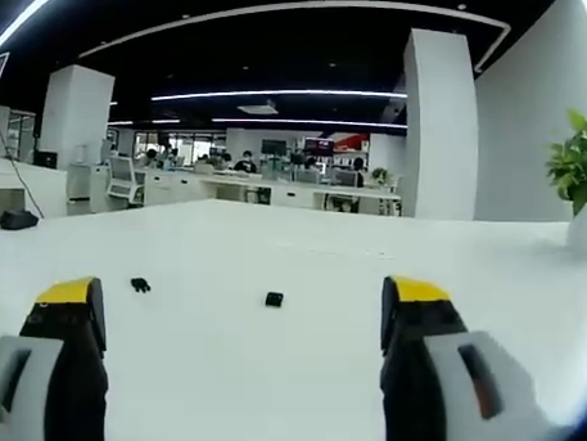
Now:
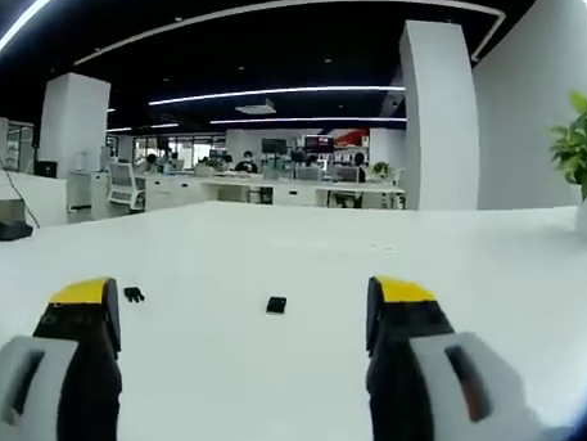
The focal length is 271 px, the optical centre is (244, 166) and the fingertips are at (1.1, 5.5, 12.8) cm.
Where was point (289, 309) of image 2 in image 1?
[286, 304]
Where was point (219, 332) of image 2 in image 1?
[220, 324]
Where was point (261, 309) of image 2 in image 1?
[259, 303]
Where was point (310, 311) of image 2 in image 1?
[309, 309]
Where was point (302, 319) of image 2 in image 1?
[301, 316]
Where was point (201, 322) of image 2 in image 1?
[202, 314]
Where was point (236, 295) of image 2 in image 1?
[236, 291]
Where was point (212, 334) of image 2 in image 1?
[214, 326]
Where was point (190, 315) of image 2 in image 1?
[192, 307]
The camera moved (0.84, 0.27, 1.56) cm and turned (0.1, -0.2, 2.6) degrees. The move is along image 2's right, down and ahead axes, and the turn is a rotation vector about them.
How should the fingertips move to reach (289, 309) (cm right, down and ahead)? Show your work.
In image 1: (286, 304)
Lens distortion: too large to triangulate
Depth ≈ 27.1 cm
Right of the camera ≈ 5.0 cm
Down from the camera ≈ 16.1 cm
Offset = (right, down, depth) - fingertips = (5.0, 16.1, 27.1) - (1.1, 5.5, 12.8) = (3.9, 10.6, 14.3) cm
Between the fingers? no
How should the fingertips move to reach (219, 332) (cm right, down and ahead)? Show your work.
In image 1: (220, 324)
Lens distortion: too large to triangulate
Depth ≈ 22.5 cm
Right of the camera ≈ -2.4 cm
Down from the camera ≈ 16.0 cm
Offset = (right, down, depth) - fingertips = (-2.4, 16.0, 22.5) - (1.1, 5.5, 12.8) = (-3.5, 10.5, 9.7) cm
Between the fingers? no
